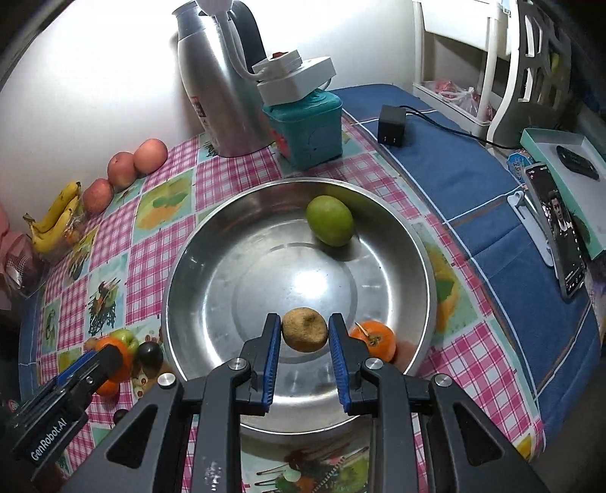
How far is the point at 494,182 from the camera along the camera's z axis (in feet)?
0.739

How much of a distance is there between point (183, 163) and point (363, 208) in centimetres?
32.9

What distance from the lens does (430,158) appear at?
25.9cm

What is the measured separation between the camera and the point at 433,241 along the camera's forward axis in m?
0.203

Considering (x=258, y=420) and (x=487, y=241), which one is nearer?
(x=258, y=420)

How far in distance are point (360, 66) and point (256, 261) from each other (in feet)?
1.593

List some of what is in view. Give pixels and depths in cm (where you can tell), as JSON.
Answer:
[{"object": "charger", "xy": [392, 127], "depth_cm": 25.4}, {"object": "green fruit", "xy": [330, 226], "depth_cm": 19.6}, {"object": "small orange", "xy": [373, 339], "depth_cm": 14.3}, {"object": "small brown fruit", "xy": [305, 329], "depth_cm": 11.2}, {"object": "phone", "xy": [559, 231]}]

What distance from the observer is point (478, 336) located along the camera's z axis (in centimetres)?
15.1

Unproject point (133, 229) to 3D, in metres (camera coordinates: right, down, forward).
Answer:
(-0.263, -0.049, 0.290)

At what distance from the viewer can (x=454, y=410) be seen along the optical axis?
50mm

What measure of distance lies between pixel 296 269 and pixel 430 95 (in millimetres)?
504

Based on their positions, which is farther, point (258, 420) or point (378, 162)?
point (378, 162)

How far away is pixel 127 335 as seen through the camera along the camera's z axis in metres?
0.180

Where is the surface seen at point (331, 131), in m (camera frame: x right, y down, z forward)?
(0.034, -0.151, 0.239)

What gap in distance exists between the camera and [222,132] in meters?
0.287

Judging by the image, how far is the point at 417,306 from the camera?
6.20 inches

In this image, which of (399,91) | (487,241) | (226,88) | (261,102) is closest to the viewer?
(487,241)

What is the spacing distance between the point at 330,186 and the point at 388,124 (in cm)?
14.2
